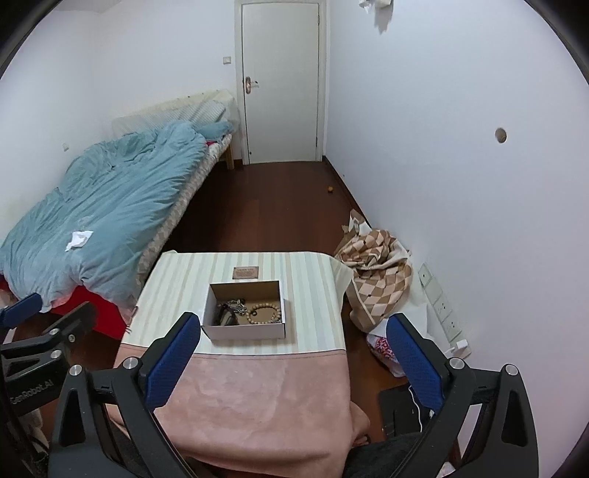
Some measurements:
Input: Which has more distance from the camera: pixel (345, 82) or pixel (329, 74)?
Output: pixel (329, 74)
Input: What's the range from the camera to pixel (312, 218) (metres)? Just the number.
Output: 1.68
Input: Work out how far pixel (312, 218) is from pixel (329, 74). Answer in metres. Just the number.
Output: 1.65
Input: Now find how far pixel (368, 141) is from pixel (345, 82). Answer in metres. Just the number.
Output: 0.73
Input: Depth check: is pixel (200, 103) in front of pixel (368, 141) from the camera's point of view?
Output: no
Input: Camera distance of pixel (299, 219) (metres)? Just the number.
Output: 1.66
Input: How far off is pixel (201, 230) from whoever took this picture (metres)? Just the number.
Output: 1.57
